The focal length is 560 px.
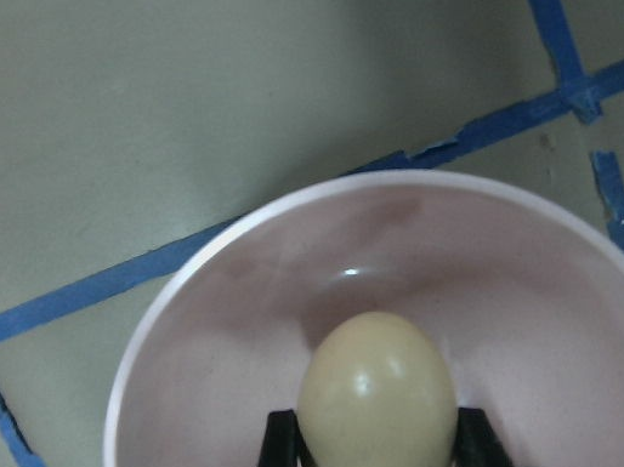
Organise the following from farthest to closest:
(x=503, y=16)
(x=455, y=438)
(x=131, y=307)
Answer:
(x=131, y=307), (x=503, y=16), (x=455, y=438)

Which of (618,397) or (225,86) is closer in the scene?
(618,397)

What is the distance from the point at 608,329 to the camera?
0.15 meters

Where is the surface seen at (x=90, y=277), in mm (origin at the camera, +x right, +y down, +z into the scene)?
(-79, 16, 204)

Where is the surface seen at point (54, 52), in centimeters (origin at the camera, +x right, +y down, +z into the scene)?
(-8.6, -6.1, 19.2)

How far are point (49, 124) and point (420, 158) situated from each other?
5.03 inches

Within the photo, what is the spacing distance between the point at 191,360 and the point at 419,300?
3.12 inches

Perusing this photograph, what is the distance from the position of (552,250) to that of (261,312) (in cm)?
9.3

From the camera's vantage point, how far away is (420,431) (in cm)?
15.0

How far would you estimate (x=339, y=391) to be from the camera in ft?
0.51

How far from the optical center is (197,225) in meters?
0.20

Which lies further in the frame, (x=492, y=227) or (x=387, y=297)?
(x=387, y=297)

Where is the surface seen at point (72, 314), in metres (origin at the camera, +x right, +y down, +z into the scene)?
(-0.087, 0.030, 0.206)

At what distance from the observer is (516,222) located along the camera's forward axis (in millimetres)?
148

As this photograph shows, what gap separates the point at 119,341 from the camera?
20.7cm

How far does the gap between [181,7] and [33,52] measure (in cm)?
5.2

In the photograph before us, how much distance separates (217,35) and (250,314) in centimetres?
9.3

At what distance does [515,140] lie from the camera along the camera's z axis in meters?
0.19

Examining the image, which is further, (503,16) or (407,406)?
(503,16)

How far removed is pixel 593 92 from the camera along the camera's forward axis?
7.39 inches

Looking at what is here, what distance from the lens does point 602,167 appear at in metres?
0.19

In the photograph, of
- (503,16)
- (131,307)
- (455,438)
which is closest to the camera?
(455,438)

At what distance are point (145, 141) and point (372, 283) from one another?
92mm
